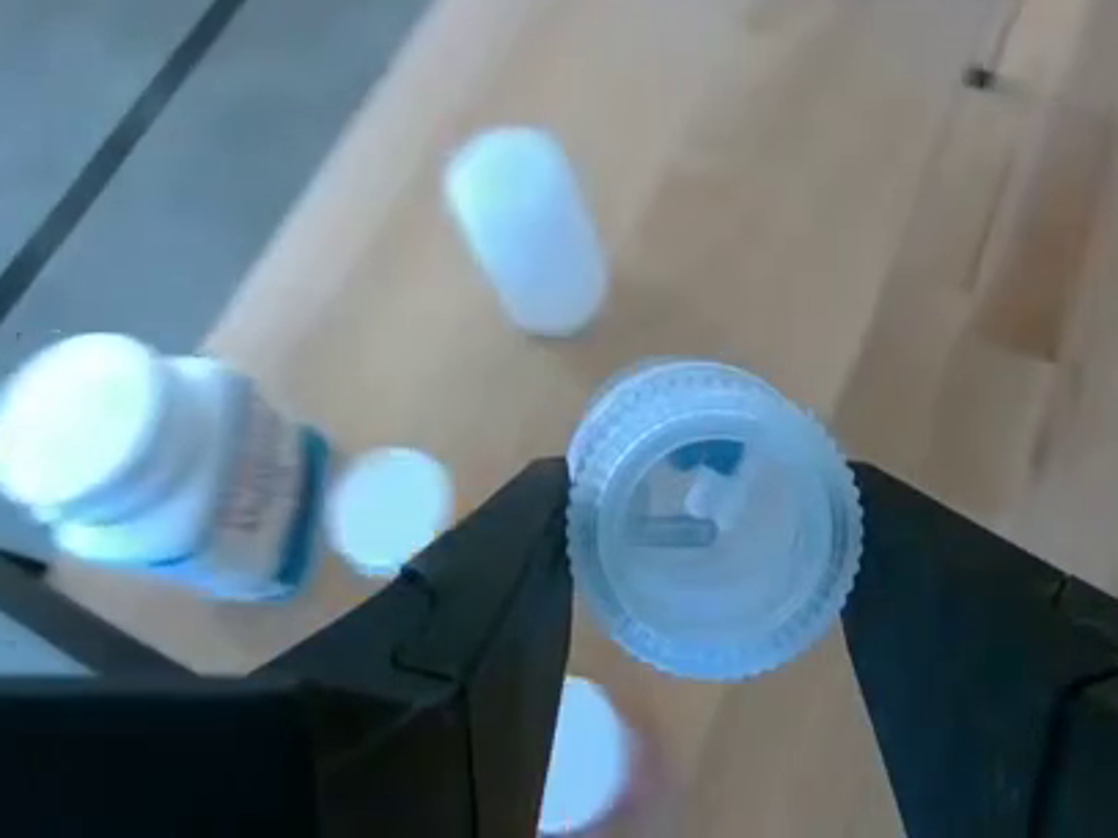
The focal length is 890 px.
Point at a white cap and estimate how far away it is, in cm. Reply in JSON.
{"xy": [391, 495], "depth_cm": 18.9}
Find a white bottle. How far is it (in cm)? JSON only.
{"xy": [517, 207], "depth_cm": 22.2}
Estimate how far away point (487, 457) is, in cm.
25.7
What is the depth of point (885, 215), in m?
0.275
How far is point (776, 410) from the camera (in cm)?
9.7
